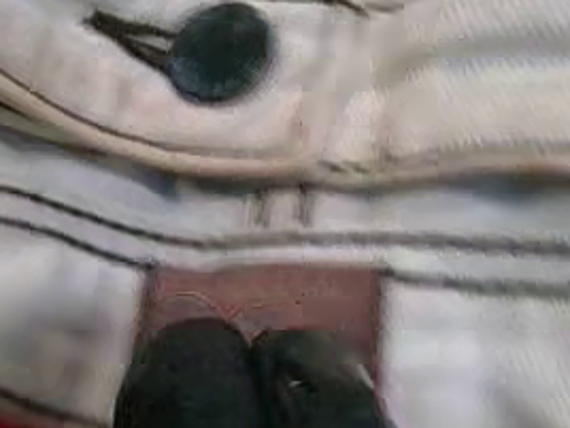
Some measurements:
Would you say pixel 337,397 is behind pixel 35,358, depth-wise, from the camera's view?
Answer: no
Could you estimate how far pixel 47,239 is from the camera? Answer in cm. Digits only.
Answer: 11.2
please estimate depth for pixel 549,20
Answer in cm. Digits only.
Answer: 10.8
